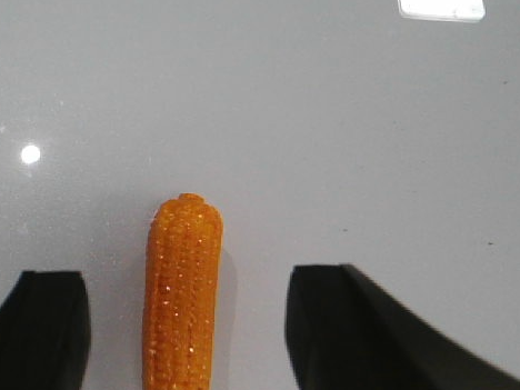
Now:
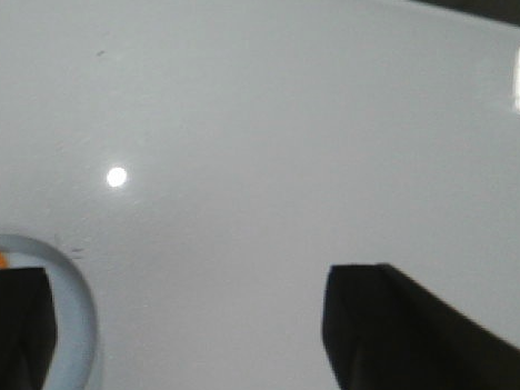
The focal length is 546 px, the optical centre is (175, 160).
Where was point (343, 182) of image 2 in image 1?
[170, 1]
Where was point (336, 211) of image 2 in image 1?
[165, 31]
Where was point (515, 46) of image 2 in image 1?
out of view
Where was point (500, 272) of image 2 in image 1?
[348, 54]
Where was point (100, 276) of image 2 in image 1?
out of view
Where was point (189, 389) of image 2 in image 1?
[14, 242]
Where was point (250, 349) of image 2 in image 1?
[83, 185]
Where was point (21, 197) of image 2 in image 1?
out of view
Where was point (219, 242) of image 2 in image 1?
[34, 86]
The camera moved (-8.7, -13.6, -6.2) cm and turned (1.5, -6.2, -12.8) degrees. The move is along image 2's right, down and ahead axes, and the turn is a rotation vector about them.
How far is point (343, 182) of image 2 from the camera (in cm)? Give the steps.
In image 1: (170, 1)
Lens distortion: small
Corrected for the turn = (170, 1) rotated by (-1.5, 6.2, 12.8) degrees = (263, 24)
Disparity in y = 24 - 182 = -158 px
Pixels from centre = 24 - 160 = -136 px
Depth = (focal length × move down - pixels from centre × move ahead) / disparity = (546 × (-13.6) - (-136) × (-6.2)) / (-158) = (-7425.6 - 843.2) / (-158) = -8268.8 / (-158) = 52.3 cm
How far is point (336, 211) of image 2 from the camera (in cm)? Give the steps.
In image 1: (165, 31)
Lens distortion: small
Corrected for the turn = (165, 31) rotated by (-1.5, 6.2, 12.8) degrees = (251, 53)
Disparity in y = 53 - 211 = -158 px
Pixels from centre = 53 - 160 = -107 px
Depth = (focal length × move down - pixels from centre × move ahead) / disparity = (546 × (-13.6) - (-107) × (-6.2)) / (-158) = (-7425.6 - 663.4) / (-158) = -8089 / (-158) = 51.2 cm
